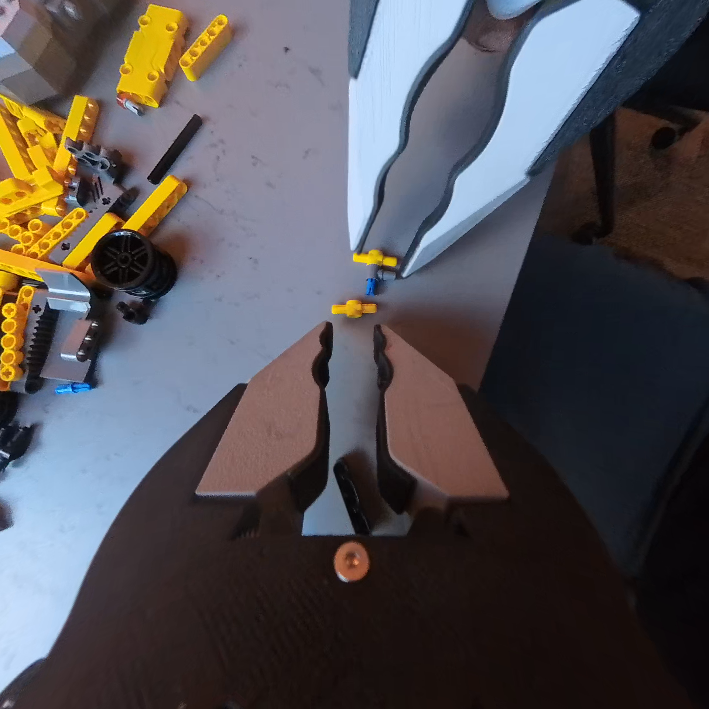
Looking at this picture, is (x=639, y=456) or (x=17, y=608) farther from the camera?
(x=639, y=456)

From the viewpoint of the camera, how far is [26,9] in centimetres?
14.6

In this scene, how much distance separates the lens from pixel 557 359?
253mm

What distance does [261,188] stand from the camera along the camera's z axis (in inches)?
6.65

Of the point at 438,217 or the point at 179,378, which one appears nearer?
the point at 438,217

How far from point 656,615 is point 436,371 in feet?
0.917

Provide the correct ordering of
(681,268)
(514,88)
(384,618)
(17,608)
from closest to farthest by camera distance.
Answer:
(384,618) < (514,88) < (17,608) < (681,268)

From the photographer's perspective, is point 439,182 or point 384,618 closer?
point 384,618

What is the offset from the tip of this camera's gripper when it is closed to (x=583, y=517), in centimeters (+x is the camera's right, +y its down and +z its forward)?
(4.6, 4.8, -9.2)

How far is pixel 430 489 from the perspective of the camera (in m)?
0.065

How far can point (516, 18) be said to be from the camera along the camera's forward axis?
0.112 m

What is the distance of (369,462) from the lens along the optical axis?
15.3 cm

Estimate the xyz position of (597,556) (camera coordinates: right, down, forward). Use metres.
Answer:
(0.044, 0.037, 0.054)

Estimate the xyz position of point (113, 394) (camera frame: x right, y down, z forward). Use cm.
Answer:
(-12.8, 2.1, 15.8)

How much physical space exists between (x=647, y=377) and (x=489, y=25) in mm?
264

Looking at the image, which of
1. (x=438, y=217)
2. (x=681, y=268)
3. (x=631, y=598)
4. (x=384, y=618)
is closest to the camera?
(x=384, y=618)

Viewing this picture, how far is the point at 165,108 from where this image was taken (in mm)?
175

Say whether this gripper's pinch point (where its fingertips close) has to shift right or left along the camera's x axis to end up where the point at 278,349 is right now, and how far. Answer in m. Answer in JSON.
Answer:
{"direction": "left", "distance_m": 0.040}

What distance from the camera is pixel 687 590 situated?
200 millimetres

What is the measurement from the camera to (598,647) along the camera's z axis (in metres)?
0.041

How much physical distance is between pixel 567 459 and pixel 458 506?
0.243 meters

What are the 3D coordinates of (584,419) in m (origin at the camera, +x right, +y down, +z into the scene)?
(0.188, 0.053, 0.243)

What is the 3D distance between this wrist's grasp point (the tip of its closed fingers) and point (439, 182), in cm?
9.6

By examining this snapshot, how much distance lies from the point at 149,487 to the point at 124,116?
22.0 centimetres

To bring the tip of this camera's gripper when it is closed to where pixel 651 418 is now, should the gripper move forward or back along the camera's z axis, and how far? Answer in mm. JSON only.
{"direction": "forward", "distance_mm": 81}

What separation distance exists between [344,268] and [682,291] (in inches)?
11.76

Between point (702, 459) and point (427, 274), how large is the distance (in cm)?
26.0
